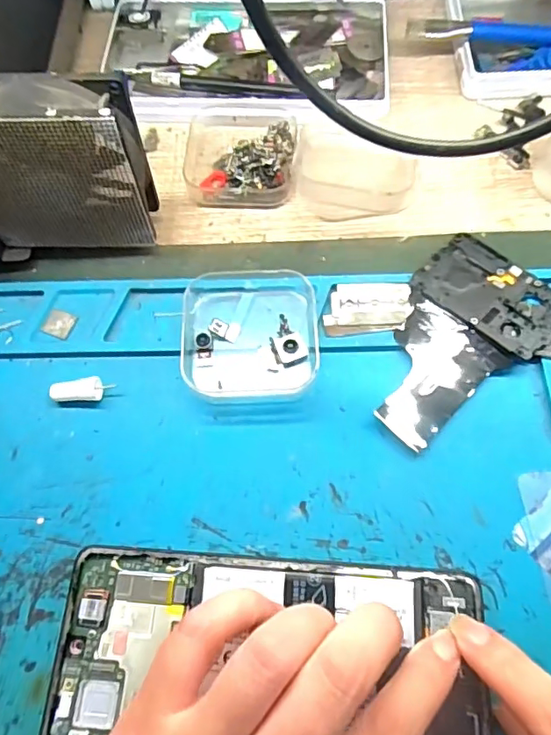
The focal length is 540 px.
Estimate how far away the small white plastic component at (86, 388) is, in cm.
25.2
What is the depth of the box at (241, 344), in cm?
26.0
